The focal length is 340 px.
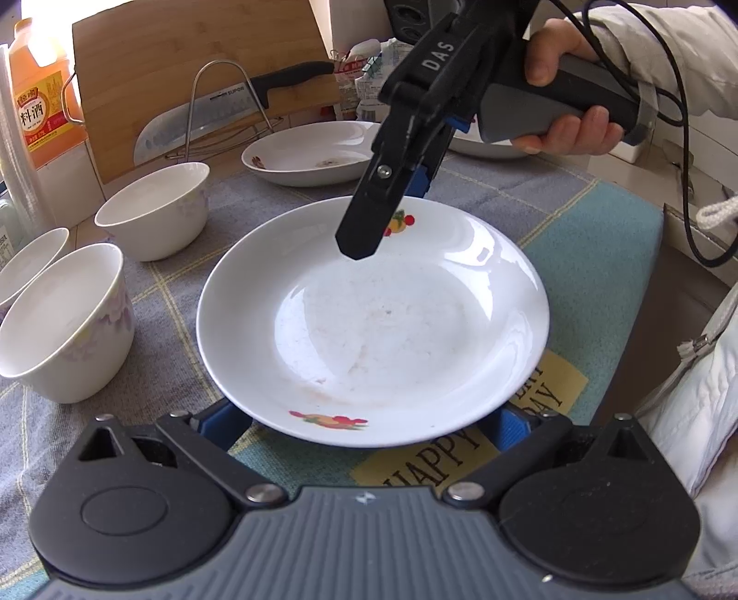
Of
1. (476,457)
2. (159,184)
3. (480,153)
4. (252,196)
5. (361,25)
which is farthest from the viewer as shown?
(361,25)

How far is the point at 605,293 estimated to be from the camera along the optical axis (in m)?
0.203

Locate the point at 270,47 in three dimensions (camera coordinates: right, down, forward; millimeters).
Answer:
(-132, -367, 362)

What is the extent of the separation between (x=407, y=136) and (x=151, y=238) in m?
0.211

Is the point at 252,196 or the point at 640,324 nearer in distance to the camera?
the point at 640,324

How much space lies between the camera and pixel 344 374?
0.538ft

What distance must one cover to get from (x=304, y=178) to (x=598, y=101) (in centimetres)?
24.9

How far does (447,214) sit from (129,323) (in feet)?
0.700

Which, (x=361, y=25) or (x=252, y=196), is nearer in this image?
(x=252, y=196)

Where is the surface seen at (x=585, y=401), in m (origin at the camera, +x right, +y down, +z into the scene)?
(0.113, 0.047, 0.146)

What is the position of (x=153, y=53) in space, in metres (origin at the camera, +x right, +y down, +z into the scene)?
(-0.265, -0.321, 0.274)

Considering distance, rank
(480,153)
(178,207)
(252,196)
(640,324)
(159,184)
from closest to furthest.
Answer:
1. (640,324)
2. (178,207)
3. (159,184)
4. (252,196)
5. (480,153)

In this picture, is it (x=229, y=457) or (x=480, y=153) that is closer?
(x=229, y=457)

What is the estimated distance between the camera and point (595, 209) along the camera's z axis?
0.962 feet

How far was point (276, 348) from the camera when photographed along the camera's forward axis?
176 millimetres

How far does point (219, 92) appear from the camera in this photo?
334 millimetres

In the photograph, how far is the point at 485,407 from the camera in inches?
4.53

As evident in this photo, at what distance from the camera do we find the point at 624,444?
69mm

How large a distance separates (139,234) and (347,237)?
0.178 m

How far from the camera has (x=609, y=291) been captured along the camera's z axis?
0.669 ft

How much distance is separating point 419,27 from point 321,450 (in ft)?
0.835

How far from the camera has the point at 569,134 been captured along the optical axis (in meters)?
0.148

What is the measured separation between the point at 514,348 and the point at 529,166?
0.325 m
